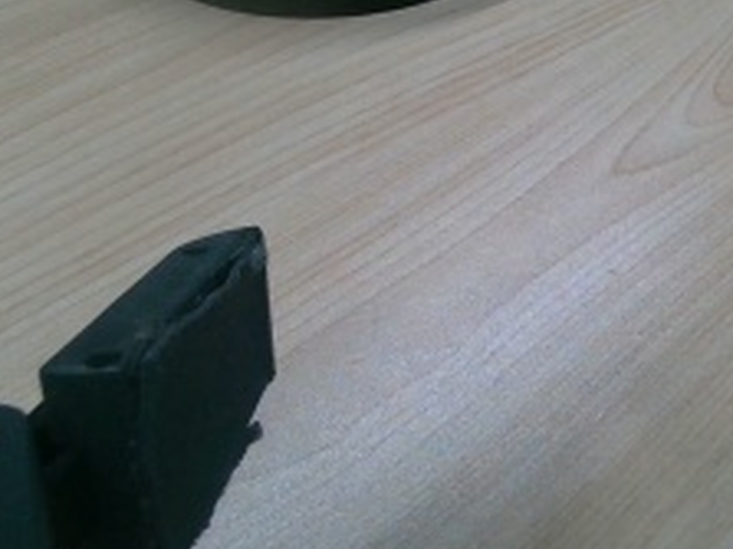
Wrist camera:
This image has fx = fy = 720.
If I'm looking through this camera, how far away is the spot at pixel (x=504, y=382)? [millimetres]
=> 147 mm
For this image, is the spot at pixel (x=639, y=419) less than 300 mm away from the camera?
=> yes
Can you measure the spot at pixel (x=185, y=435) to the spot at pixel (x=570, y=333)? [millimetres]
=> 97 mm
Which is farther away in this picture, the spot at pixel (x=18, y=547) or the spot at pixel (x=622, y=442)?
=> the spot at pixel (x=622, y=442)
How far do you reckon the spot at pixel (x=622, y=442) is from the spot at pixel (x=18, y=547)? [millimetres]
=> 111 mm
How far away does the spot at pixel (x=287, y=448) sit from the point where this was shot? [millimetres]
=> 143 mm
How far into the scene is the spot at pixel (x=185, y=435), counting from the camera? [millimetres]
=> 78 mm
